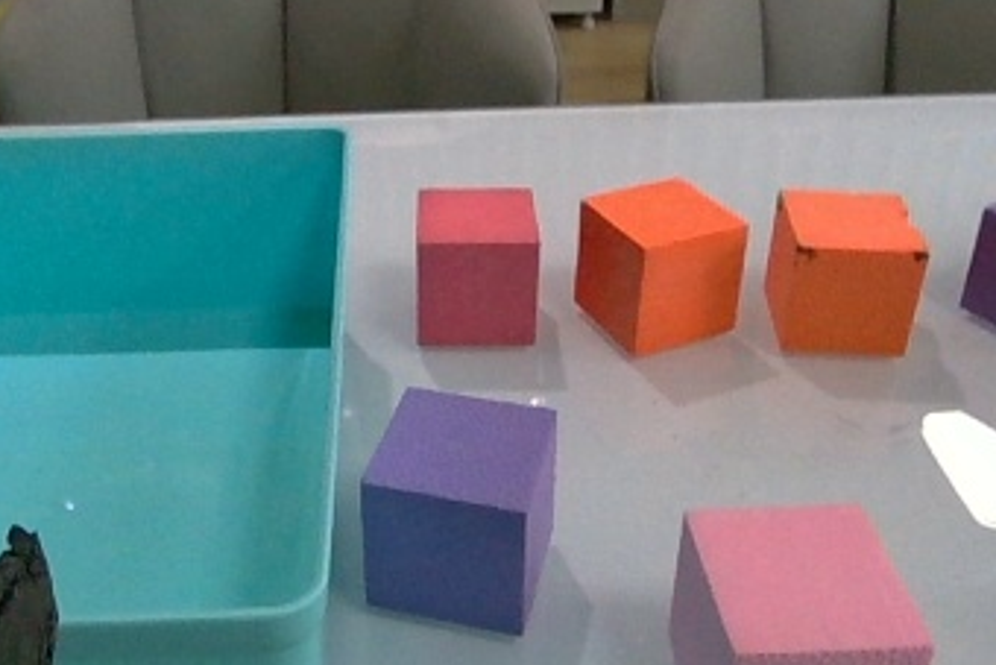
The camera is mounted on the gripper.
<question>What 3D move, in the hand's own frame, puts the fingertips on the block at (798,631) (cm)?</question>
<answer>Right 11.0 centimetres; down 18.8 centimetres; forward 16.6 centimetres</answer>
